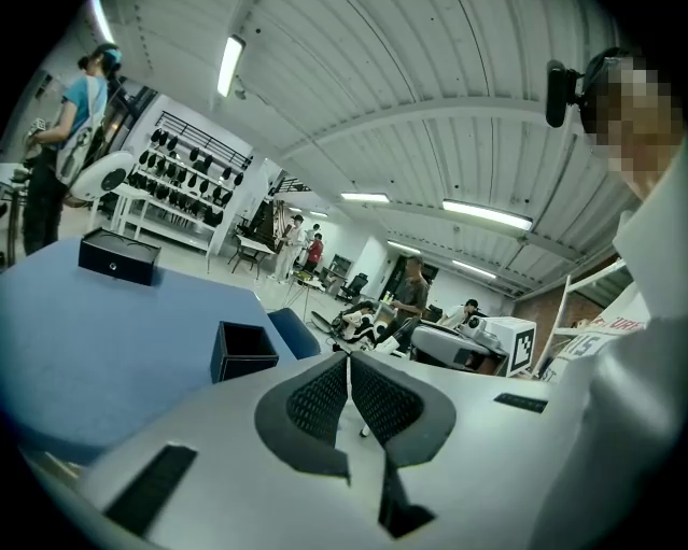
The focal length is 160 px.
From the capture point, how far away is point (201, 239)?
2.693 m

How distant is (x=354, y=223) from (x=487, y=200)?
345.9 centimetres

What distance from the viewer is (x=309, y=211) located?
4872 millimetres

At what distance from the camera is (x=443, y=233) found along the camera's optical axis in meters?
3.462

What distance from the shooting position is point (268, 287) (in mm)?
2921

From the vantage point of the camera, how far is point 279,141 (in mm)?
2734

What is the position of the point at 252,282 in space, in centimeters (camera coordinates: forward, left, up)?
(276.9, 168.2, -14.2)

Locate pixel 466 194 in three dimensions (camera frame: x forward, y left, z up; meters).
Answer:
(1.929, -1.826, 1.202)

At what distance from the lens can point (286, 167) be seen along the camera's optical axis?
3.311 meters

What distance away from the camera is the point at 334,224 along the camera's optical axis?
4.851 metres

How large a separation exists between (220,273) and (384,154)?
3.265 metres

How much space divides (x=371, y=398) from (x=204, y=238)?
4.124m

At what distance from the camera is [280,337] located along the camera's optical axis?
1.562 ft

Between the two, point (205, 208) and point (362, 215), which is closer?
point (205, 208)

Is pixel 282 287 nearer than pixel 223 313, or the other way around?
pixel 223 313

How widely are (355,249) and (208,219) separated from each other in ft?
11.983

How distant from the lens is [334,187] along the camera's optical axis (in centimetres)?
397.4

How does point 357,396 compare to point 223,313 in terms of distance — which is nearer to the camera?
point 357,396

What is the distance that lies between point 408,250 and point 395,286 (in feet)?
3.835

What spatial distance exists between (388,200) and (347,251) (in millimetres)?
2237

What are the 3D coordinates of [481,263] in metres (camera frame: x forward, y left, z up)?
(3.466, -3.568, 0.299)

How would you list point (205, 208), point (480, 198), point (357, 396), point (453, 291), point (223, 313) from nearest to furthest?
1. point (357, 396)
2. point (223, 313)
3. point (480, 198)
4. point (205, 208)
5. point (453, 291)

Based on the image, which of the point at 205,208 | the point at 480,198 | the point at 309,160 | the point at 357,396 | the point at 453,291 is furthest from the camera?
the point at 453,291
